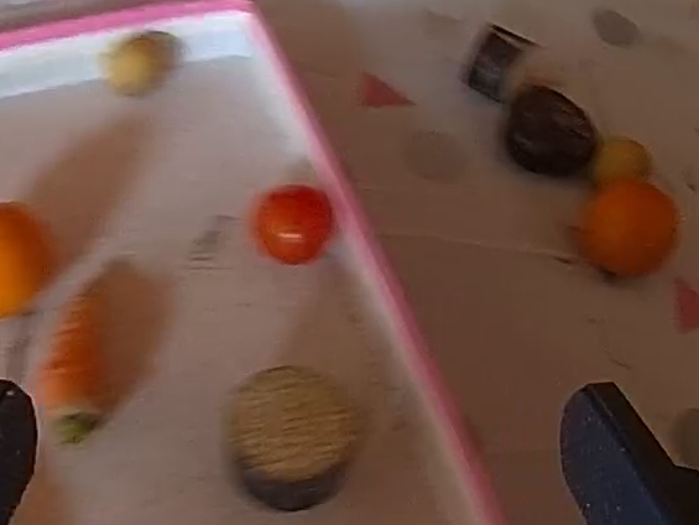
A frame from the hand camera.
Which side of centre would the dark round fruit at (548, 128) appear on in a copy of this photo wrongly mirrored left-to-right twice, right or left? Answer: right
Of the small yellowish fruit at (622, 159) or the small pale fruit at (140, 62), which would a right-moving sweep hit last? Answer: the small yellowish fruit
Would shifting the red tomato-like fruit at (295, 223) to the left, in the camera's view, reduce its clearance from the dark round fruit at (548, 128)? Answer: no
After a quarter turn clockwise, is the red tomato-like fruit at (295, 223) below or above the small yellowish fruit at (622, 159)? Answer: above
